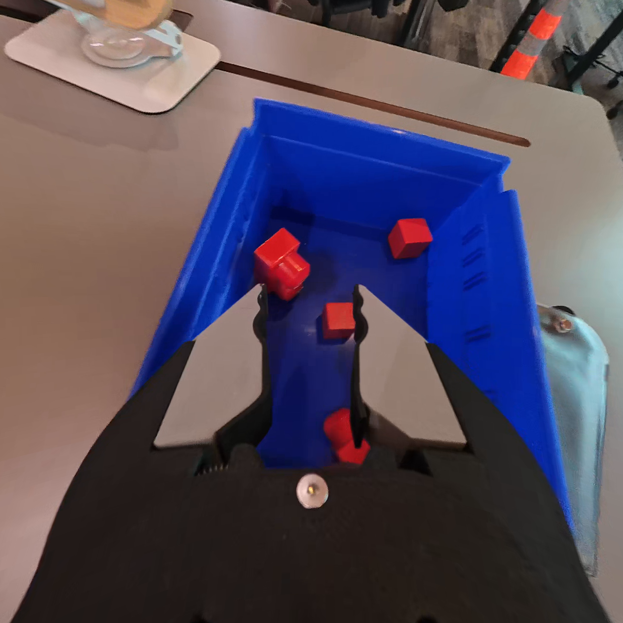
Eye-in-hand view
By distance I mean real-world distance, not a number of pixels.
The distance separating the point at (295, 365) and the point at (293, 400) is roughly 3.0 cm.
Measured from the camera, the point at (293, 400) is 22.4 cm away.
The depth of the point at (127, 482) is 5.4 cm.
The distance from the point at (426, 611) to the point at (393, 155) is 26.4 cm.
